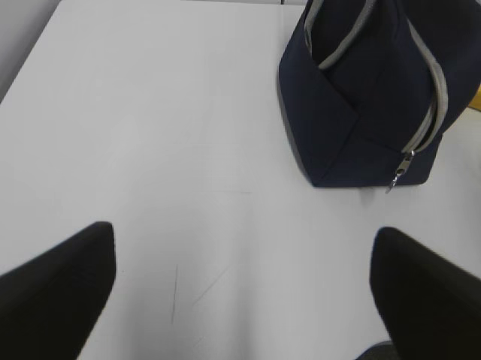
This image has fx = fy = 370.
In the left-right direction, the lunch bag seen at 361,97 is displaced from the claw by 9 cm to the right.
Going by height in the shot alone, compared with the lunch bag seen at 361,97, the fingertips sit lower.
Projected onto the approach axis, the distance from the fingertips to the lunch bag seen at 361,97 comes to 19 cm.
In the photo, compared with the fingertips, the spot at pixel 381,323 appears lower.
